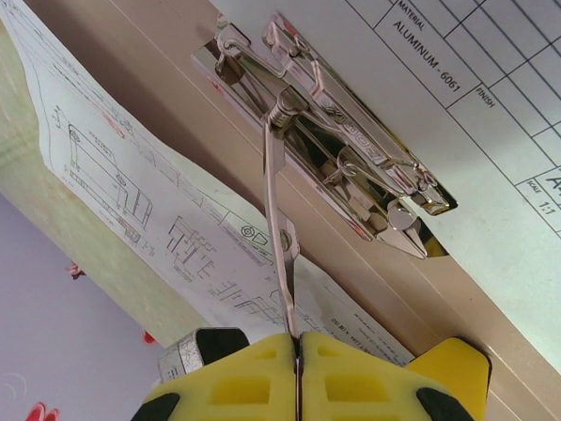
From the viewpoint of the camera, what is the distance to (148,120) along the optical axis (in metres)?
0.17

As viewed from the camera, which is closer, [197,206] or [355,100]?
[355,100]

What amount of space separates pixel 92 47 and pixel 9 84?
0.14 meters

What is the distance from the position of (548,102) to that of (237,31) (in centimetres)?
8.0

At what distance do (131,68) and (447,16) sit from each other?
0.412 ft

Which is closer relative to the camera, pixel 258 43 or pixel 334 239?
pixel 258 43

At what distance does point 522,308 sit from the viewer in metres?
0.11

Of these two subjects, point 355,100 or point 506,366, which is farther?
point 506,366

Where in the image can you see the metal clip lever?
[279, 226]

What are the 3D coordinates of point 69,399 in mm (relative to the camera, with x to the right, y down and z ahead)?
(-333, 299, 583)

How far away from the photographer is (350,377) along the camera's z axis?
7.0 cm

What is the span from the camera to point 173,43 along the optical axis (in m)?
0.13

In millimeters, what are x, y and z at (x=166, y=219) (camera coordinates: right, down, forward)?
(-72, 6, 234)

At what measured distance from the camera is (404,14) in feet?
0.25

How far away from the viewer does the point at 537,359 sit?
11.7cm

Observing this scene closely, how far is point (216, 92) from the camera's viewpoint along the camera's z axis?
130 mm

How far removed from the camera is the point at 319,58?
0.10 metres

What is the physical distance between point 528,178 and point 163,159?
146 mm
